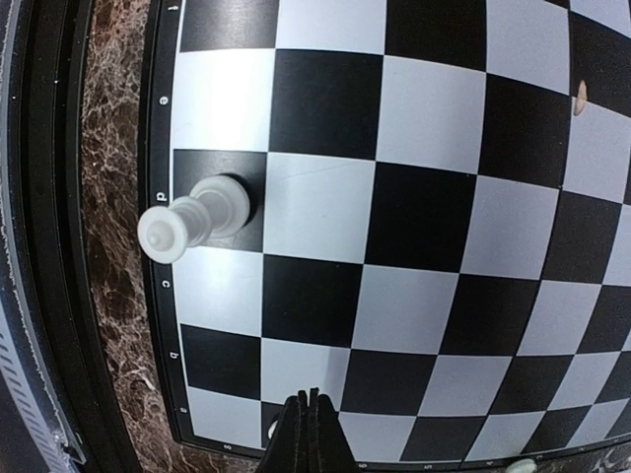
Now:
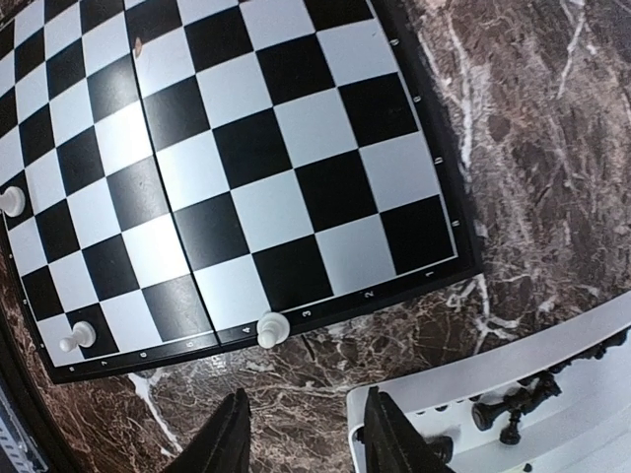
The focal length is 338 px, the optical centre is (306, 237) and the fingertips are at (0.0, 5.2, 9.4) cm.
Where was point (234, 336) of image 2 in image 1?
[475, 465]
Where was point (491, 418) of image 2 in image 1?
out of view
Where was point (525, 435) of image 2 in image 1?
out of view
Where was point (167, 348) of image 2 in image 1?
[401, 465]
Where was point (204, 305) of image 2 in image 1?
[473, 442]
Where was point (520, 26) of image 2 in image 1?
out of view
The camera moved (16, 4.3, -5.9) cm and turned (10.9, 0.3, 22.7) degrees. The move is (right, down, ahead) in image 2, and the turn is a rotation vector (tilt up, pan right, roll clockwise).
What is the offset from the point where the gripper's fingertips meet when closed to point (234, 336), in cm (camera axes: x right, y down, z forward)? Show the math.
In image 1: (475, 465)
Lens distortion: too large to triangulate
Depth by eye: about 16.4 cm
Right of the camera: about -3.7 cm
Down from the camera: about 5.0 cm
Offset = (right, down, depth) - fingertips = (-3.7, 5.0, 16.4) - (0.0, 5.2, 9.4) = (-3.7, -0.2, 7.0) cm
Between the fingers? no
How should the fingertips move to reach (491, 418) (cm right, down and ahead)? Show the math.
In image 1: out of view, so can't triangulate
Depth by eye: about 16.7 cm
Right of the camera: about 11.5 cm
Down from the camera: about 11.2 cm
Offset = (right, down, depth) - fingertips = (11.5, 11.2, 16.7) - (0.0, 5.2, 9.4) = (11.5, 6.0, 7.3) cm
Between the fingers? no
